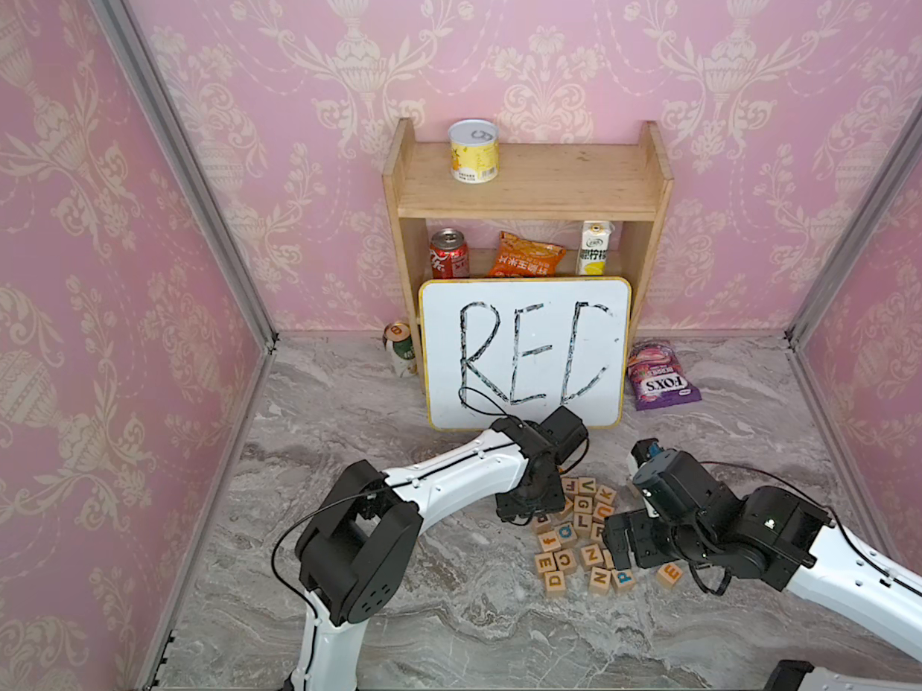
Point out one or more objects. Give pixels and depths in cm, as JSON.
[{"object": "green white bottle", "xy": [398, 339], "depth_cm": 107.4}, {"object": "small milk carton", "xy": [596, 237], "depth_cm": 89.6}, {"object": "red soda can", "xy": [448, 248], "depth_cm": 91.3}, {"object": "wooden shelf", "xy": [630, 185], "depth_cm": 84.2}, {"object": "purple candy bag", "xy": [658, 378], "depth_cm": 110.8}, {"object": "orange snack bag", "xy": [514, 256], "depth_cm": 99.5}]
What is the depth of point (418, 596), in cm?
87.1
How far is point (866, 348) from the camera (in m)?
1.046
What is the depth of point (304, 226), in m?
1.054
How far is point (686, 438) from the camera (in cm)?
106.0
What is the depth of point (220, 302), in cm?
109.9
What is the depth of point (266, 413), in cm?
109.5
